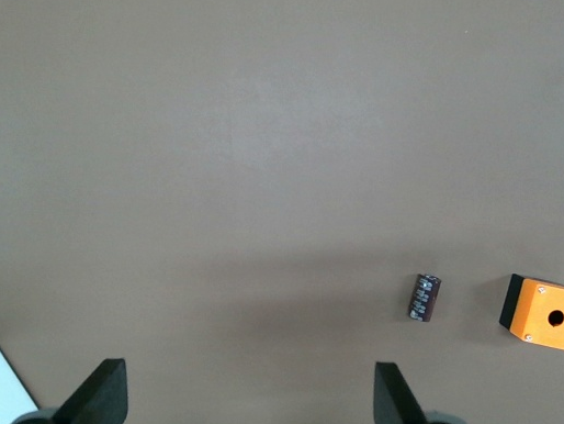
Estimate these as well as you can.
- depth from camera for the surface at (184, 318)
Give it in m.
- Approximately 0.618 metres.
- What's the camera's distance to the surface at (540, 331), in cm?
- Approximately 54.0 centimetres.
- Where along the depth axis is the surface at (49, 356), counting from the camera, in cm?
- Approximately 63.0 centimetres.
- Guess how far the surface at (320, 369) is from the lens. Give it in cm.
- Approximately 61.8 centimetres.
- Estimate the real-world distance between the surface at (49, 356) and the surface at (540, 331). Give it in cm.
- Approximately 69.1 centimetres.
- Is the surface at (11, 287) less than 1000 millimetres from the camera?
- Yes.
